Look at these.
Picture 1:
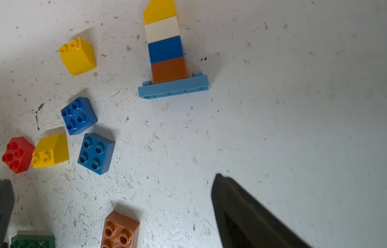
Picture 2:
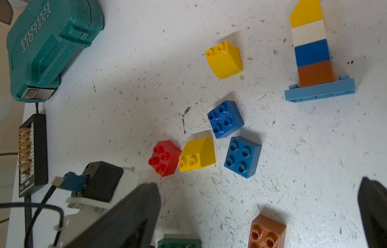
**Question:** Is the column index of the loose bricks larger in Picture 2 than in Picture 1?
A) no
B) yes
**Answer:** B

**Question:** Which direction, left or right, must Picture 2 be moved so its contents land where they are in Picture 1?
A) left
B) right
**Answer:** A

